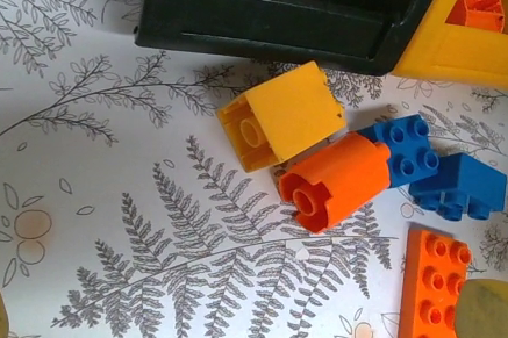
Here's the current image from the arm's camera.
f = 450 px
### Reading the picture as a north-up map, is the chunky yellow cube-like brick seen at (x=281, y=117) further south than the rounded red-orange brick seen at (x=340, y=185)?
A) no
B) yes
A) no

### Should an alarm that triggers when the rounded red-orange brick seen at (x=340, y=185) is left of the gripper in the camera view stay silent?
A) yes
B) no
A) yes

### Would taping a card over the left half of the image leave the orange-yellow plastic bin seen at (x=496, y=62) mostly uncovered?
A) yes
B) no
A) yes

### To extend this photo's scene beyond the gripper, continuing away from the rounded red-orange brick seen at (x=340, y=185), should I add canvas on the left or right edge?
A) left
B) right
A) left

